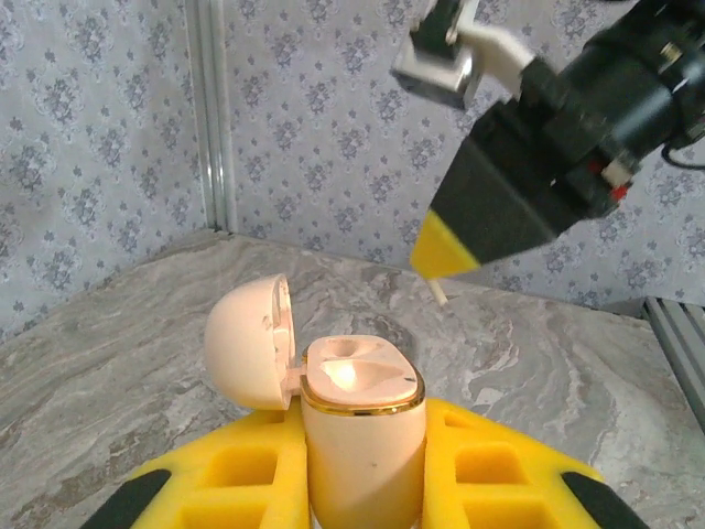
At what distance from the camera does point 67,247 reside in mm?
534

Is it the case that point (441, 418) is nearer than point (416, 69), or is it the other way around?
point (441, 418)

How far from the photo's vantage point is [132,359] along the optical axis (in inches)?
17.45

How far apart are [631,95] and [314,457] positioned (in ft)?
0.568

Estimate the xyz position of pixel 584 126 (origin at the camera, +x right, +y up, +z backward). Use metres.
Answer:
(0.084, 0.050, -0.154)

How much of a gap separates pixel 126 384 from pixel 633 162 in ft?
1.435

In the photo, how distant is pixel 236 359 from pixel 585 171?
147mm

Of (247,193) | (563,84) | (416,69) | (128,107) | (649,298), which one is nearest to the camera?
(563,84)

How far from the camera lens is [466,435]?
0.069 m

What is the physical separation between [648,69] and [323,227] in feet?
2.054

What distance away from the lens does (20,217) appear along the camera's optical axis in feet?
1.550

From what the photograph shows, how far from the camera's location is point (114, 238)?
0.601m

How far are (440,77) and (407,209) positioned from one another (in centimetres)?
50.9

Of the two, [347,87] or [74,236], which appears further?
[347,87]

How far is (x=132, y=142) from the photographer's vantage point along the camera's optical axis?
60.4cm

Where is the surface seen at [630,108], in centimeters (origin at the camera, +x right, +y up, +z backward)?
(10.6, 5.9, -16.1)

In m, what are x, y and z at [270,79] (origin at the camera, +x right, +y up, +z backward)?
(-0.127, 0.294, -0.685)

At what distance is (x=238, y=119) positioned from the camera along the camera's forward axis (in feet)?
2.404

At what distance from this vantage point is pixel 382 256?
0.750 m

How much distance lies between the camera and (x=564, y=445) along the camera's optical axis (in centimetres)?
38.6

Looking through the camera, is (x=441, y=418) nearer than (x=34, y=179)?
Yes

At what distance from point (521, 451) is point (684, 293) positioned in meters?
0.719

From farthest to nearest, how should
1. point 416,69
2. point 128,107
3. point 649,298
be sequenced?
point 649,298 → point 128,107 → point 416,69
